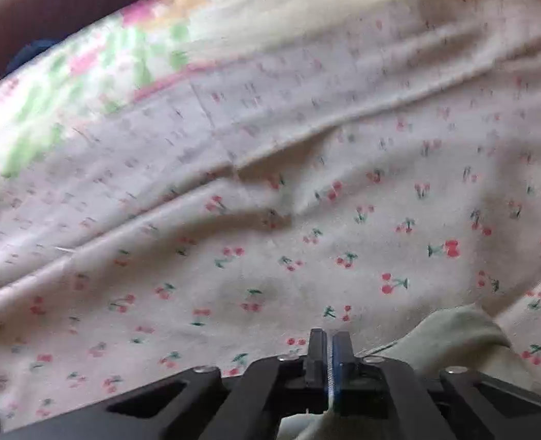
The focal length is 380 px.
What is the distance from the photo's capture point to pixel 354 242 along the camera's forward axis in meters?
0.22

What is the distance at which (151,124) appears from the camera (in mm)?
361

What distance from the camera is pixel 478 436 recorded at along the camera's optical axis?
5.8 centimetres

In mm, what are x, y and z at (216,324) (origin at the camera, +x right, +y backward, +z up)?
(-30, -205, -57)

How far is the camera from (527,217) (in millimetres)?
196

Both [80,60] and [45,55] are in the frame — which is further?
[45,55]

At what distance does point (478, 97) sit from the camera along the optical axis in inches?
11.58

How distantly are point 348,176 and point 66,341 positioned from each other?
8.70 inches

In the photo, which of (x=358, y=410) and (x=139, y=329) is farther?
(x=139, y=329)

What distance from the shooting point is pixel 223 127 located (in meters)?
0.32

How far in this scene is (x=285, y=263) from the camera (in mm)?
221

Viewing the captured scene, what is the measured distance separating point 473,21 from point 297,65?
249mm

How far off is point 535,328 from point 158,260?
227 millimetres

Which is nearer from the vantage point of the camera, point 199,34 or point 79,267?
point 79,267

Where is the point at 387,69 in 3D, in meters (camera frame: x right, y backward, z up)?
(0.113, -0.352, 0.153)

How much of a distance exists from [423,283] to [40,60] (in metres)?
1.01

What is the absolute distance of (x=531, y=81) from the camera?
0.987ft

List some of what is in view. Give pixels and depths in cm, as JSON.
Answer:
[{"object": "cherry-print sheet", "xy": [375, 201], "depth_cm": 23.3}, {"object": "dark headboard", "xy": [82, 11], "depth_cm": 148.2}, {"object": "pants", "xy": [457, 345], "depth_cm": 12.5}]
